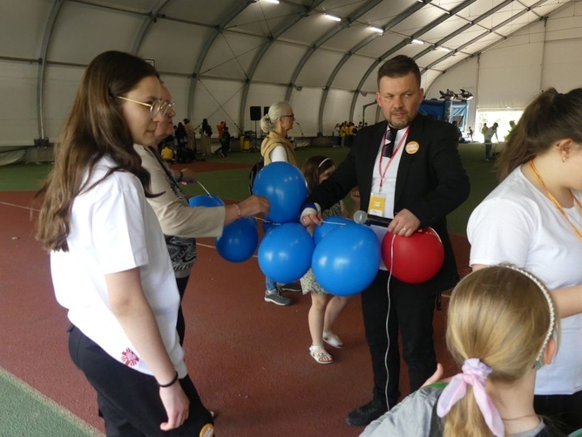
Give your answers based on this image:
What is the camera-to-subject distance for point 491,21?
2396 cm

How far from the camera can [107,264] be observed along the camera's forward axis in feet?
3.89

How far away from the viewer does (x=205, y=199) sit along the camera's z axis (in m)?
2.41

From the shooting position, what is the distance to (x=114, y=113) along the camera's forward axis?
4.27ft

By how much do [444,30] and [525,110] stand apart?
80.4 feet

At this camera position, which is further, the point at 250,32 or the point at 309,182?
the point at 250,32

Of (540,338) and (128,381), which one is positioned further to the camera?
(128,381)

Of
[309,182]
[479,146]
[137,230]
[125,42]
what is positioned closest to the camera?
[137,230]

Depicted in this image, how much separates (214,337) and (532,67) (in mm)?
27954

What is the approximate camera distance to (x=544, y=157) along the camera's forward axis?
1433 millimetres

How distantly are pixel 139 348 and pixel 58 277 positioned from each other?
13.1 inches

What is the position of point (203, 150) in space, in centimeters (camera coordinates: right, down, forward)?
(-340, -264, 1890)

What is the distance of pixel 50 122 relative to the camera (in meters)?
15.7

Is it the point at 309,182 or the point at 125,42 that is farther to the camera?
the point at 125,42

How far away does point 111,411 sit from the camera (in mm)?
1439

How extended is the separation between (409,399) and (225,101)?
20.2m

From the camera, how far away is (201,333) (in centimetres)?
352

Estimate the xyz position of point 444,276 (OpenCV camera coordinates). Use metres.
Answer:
(0.70, 0.26, 2.18)

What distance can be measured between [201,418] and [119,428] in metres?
0.26

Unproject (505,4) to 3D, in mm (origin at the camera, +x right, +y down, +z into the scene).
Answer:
(9811, -9750, 21868)

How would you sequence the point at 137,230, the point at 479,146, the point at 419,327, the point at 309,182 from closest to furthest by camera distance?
1. the point at 137,230
2. the point at 419,327
3. the point at 309,182
4. the point at 479,146

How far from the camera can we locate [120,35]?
15.5 metres

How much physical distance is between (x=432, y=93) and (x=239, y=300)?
2961cm
